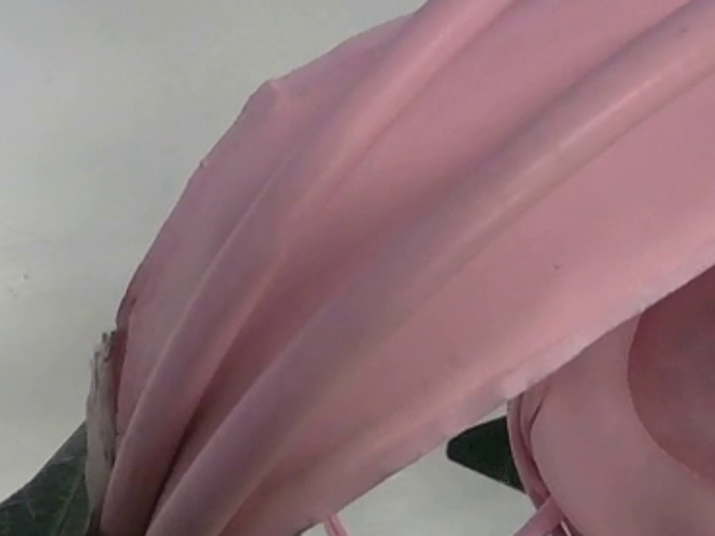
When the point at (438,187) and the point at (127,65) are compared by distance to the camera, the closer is the point at (438,187).
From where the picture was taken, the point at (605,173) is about 3.5 inches away.
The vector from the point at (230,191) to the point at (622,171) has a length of 1.5 inches.
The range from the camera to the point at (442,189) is 3.5 inches.
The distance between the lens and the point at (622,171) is 3.5 inches.
